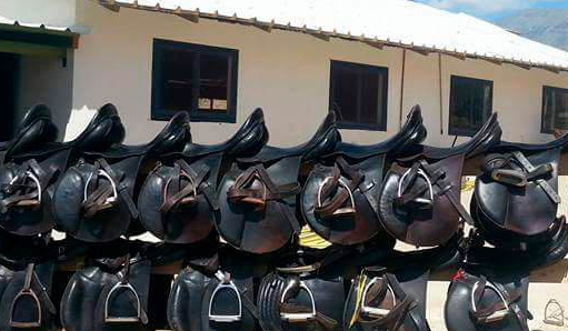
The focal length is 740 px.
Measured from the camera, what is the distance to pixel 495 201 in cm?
344

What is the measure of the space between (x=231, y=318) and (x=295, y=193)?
695 millimetres

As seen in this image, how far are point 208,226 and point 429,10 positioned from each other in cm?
1723

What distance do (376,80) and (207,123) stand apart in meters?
3.84

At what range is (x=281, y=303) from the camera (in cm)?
363

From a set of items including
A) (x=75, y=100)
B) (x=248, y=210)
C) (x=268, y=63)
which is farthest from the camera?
(x=268, y=63)

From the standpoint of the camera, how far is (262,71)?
11872 millimetres

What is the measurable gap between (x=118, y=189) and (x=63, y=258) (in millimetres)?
575

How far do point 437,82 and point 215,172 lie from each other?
11.5 metres

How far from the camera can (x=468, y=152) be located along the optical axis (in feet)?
11.9

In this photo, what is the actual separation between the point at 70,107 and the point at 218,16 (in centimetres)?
231

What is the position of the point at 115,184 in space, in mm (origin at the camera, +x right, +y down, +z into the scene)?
(-814, 93, 3638)

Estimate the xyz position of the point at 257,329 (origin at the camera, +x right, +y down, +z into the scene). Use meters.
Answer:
(-0.13, 0.85, 3.85)

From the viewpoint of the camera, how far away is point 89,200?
3.61m

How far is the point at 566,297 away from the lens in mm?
7192

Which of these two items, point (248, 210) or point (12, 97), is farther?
point (12, 97)

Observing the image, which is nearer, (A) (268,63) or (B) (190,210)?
(B) (190,210)

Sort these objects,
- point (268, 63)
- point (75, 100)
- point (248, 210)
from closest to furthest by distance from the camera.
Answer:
point (248, 210) → point (75, 100) → point (268, 63)

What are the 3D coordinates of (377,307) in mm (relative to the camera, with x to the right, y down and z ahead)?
(455, 687, 3569)

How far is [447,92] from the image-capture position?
14704 mm

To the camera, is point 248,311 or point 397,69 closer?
point 248,311

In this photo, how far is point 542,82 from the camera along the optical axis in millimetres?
16781

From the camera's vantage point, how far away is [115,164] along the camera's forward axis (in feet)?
12.5
